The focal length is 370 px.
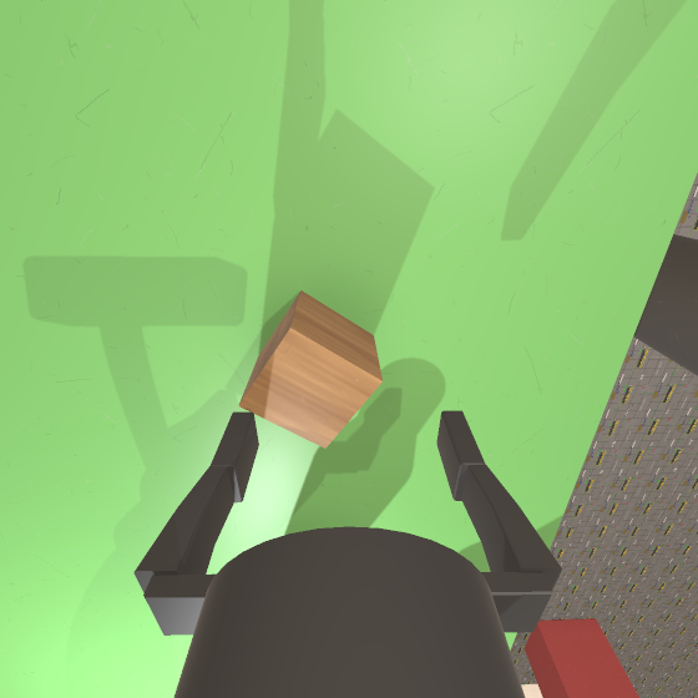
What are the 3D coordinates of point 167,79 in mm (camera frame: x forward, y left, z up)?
(151, 75, 111)

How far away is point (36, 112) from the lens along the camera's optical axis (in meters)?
0.155

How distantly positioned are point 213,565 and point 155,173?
0.962ft

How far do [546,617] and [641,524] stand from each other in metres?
0.848

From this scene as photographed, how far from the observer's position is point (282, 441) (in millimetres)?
243

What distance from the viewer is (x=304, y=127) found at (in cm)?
16.0

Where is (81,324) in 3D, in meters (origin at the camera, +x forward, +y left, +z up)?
(0.200, 0.146, 0.013)

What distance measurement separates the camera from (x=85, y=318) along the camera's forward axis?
0.652 feet

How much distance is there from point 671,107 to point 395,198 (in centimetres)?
12.4

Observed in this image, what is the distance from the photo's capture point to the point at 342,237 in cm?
18.2

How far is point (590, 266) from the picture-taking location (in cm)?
19.2

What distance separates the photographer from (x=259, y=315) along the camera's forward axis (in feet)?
0.658

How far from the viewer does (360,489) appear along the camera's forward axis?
26.5 centimetres

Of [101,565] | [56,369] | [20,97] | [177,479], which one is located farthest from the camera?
[101,565]

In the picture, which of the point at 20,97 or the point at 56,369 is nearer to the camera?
the point at 20,97

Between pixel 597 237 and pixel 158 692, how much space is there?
1.957ft

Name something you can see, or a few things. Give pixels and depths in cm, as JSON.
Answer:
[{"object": "cube", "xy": [313, 372], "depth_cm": 16.2}]

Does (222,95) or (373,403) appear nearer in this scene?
(222,95)
